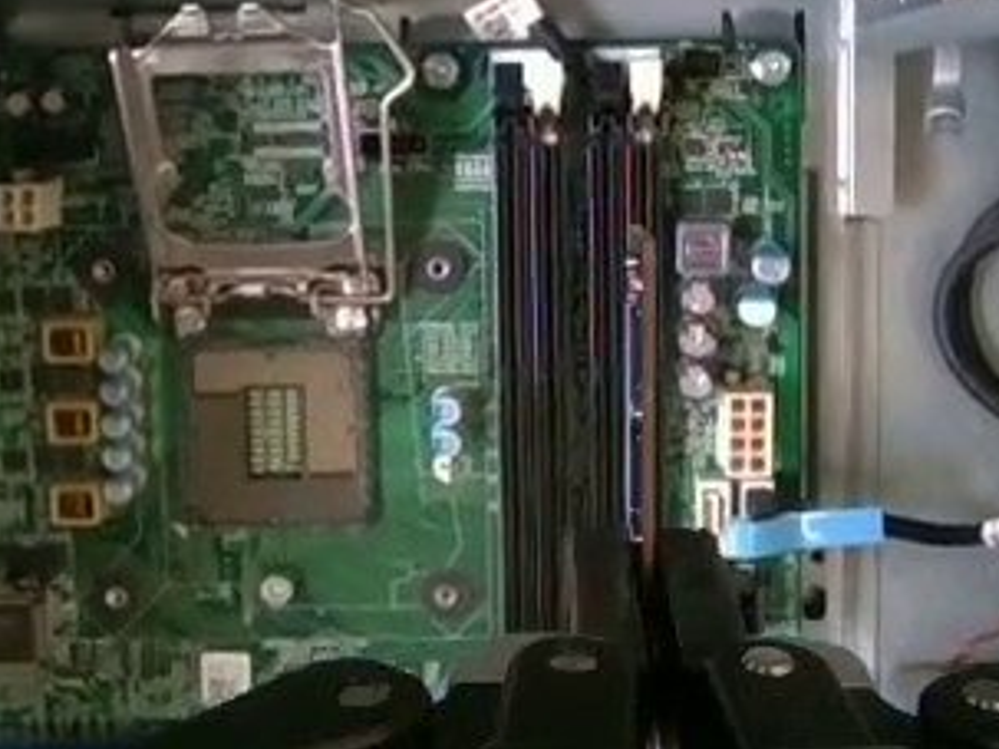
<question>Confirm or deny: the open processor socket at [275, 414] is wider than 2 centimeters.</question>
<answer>Yes</answer>
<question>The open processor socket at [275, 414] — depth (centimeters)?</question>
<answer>The camera is 29.1 centimeters from the open processor socket at [275, 414].</answer>
